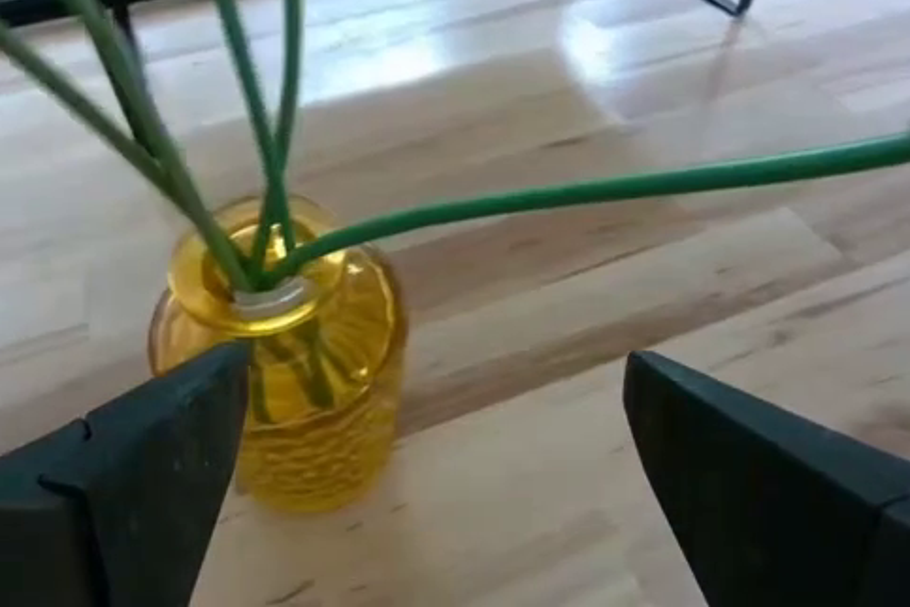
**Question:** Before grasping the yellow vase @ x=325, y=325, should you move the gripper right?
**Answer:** no

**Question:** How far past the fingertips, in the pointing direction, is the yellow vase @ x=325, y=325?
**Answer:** 4.3 centimeters

